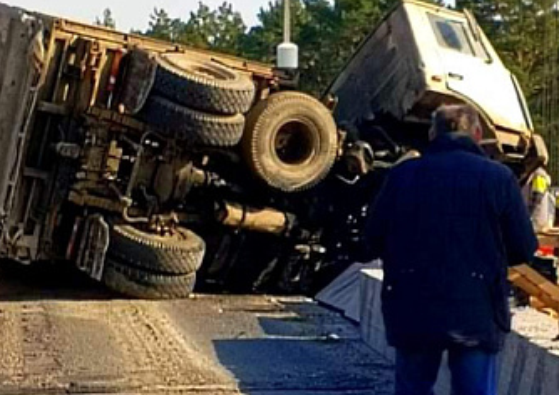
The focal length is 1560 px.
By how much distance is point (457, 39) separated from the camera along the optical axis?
17776 millimetres

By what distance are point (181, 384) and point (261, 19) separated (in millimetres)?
49341

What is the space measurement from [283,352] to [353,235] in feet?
18.4

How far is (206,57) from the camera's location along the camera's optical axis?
15946mm

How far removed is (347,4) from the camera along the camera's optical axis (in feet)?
169

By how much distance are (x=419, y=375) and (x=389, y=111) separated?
11.4 meters

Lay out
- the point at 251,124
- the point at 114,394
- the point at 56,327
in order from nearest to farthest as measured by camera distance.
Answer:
the point at 114,394 → the point at 56,327 → the point at 251,124

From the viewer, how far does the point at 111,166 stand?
1500cm

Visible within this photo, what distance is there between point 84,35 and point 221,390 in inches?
243

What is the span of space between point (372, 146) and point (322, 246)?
1.26 metres

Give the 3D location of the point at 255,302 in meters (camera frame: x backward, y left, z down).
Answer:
(-15.87, 0.24, 1.06)

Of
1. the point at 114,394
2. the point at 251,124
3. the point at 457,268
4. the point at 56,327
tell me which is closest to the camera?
the point at 457,268

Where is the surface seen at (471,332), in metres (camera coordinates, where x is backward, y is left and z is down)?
(-5.91, -0.73, 0.51)

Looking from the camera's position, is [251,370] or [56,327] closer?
[251,370]

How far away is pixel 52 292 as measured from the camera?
16.2m

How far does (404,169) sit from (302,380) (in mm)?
4111

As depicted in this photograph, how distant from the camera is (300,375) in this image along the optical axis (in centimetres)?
1030

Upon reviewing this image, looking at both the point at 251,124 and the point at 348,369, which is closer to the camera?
the point at 348,369

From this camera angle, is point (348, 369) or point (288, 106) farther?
point (288, 106)

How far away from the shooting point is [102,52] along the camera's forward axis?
587 inches

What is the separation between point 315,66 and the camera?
4933 cm

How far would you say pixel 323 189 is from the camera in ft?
55.1

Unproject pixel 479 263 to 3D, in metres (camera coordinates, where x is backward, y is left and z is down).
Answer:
(-5.95, -0.76, 0.25)
